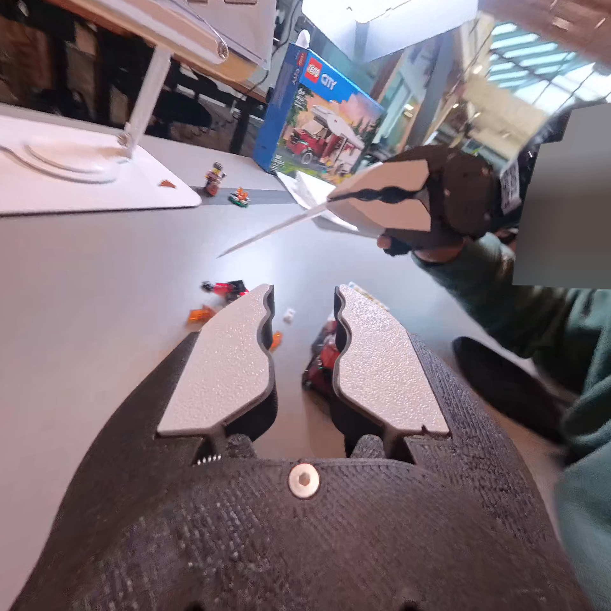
Check if the spot at (415, 54) is closer to camera than the spot at (121, 157). (Y/N)
N
From where the camera sits, does the spot at (324, 423) lie nearer than the spot at (502, 458)? (Y/N)
N
Which is further into the scene, the spot at (593, 441) or the spot at (14, 4)?
spot at (14, 4)
How far are the spot at (121, 157) and the spot at (14, 4) from each other in meters? Round it. Just the number.
1.26
